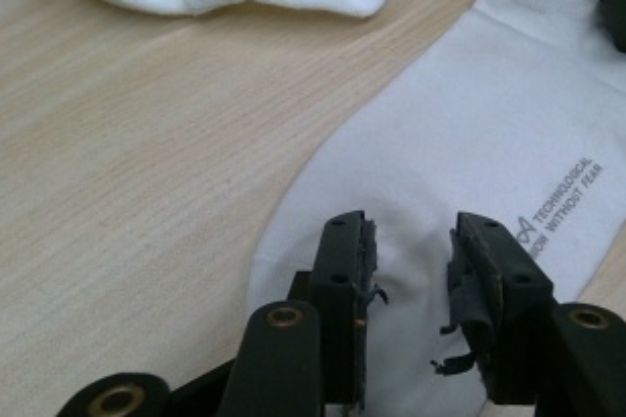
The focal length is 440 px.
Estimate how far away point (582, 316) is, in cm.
6.9
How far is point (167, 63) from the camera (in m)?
0.131
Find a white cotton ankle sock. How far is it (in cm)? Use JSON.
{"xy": [523, 132], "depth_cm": 13.6}
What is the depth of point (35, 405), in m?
0.093
